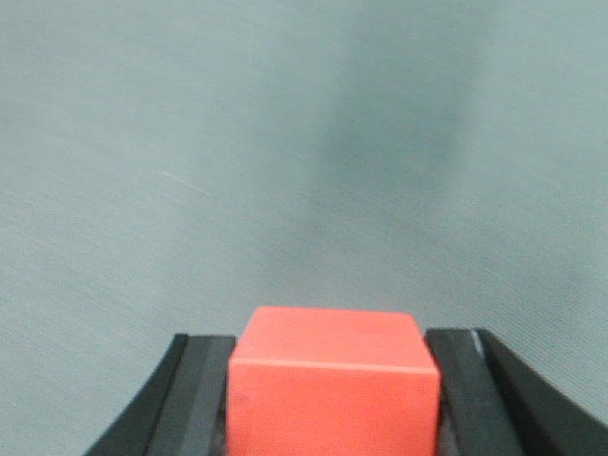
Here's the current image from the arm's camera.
[INFO] the surface at column 99, row 53 depth value (inches): 9.9
[INFO] the surface at column 352, row 375 camera distance (inches): 3.7
[INFO] the surface at column 432, row 122 camera range (inches): 9.8
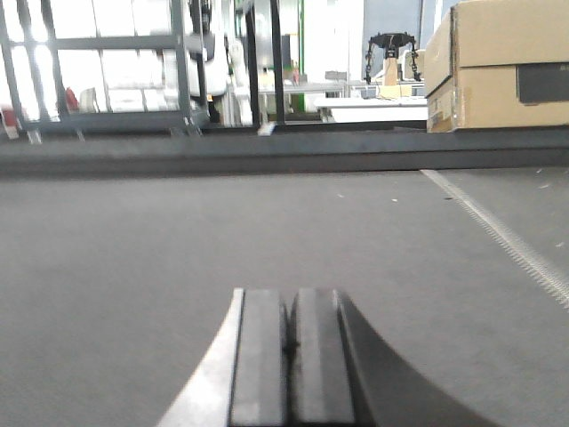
[INFO] the surface at column 294, row 261 depth value (inches): 21.1
[INFO] the surface at column 55, row 261 camera distance (inches): 22.2
[INFO] the surface at column 459, row 111 camera range (inches): 35.0
